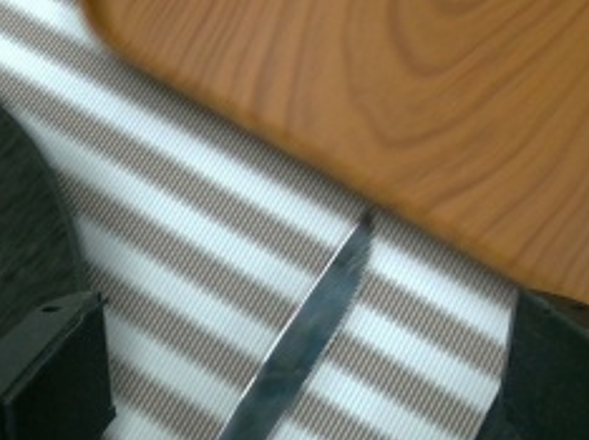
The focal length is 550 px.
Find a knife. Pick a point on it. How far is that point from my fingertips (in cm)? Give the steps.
Where the fingertips would meet: at (311, 318), depth ≈ 11.4 cm
Knife: at (285, 368), depth ≈ 18.4 cm
Forward = object depth - fingertip depth = 18.4 - 11.4 = 7.0 cm
Right of the fingertips ≈ -0.3 cm
Down from the fingertips ≈ 2.2 cm
Total distance = √(forward² + right² + down²) = √(7.0² + (-0.3)² + 2.2²) = 7.3 cm
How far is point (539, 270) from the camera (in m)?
0.181
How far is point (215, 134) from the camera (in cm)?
19.9
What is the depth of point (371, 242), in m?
0.188
